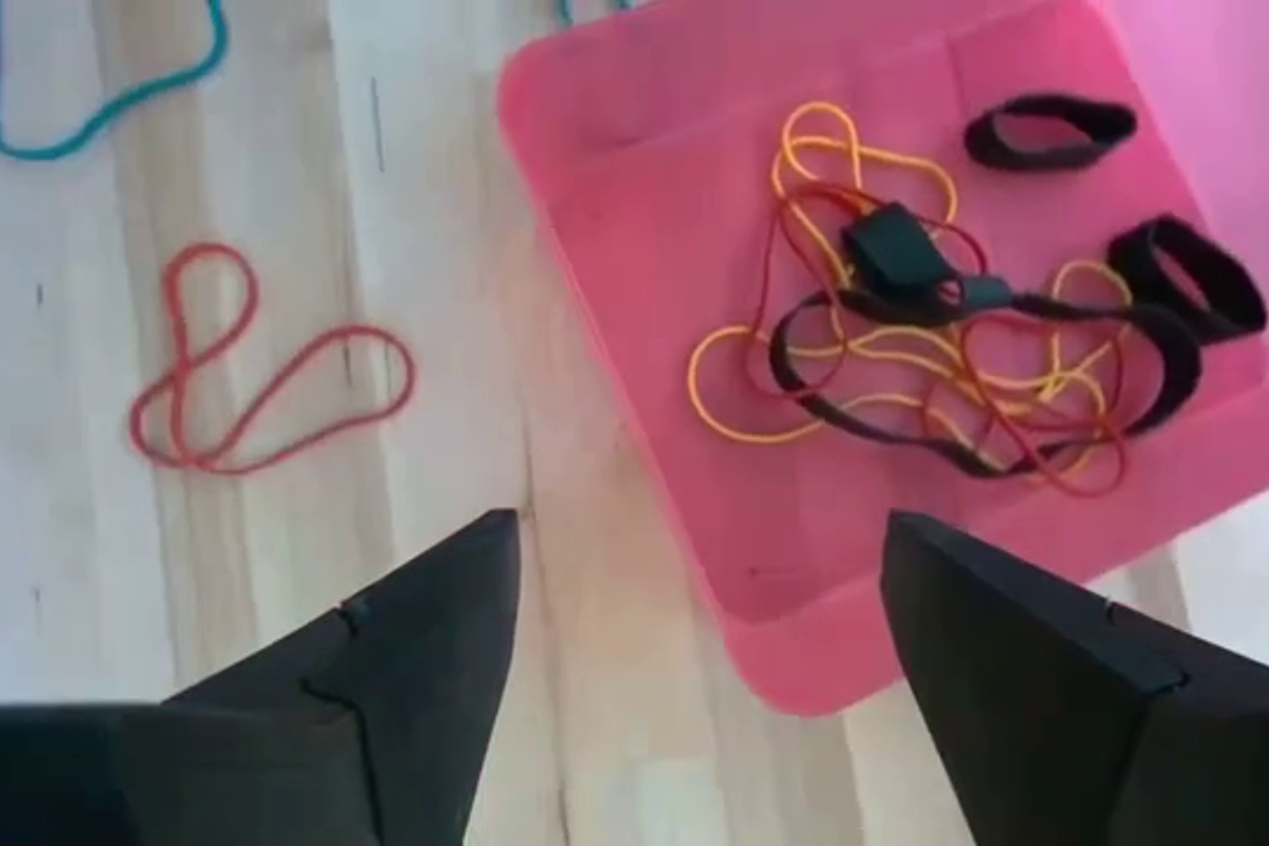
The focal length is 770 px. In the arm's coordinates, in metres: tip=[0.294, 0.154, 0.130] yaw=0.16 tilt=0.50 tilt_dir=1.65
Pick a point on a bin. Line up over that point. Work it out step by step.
Bin: at (673, 506)
Spot straight below the gripper: (656, 538)
Offset right in the image ≈ 0.006 m
Offset up in the image ≈ 0.011 m
Image right, in the arm's axes = (cos(yaw), sin(yaw)) = (cos(0.16), sin(0.16)) = (0.987, 0.159)
Image up, in the arm's axes = (-sin(yaw), cos(yaw)) = (-0.159, 0.987)
Move = offset right × image right + offset up × image up = 0.006 × (0.987, 0.159) + 0.011 × (-0.159, 0.987) = (0.004, 0.012) m
New position = tip + move = (0.294, 0.154) + (0.004, 0.012) = (0.298, 0.166) m
Length of the move = √(0.004² + 0.012²) = 0.013 m
Lined up before the move (within 0.02 m)? 0.013 < 0.02, so yes
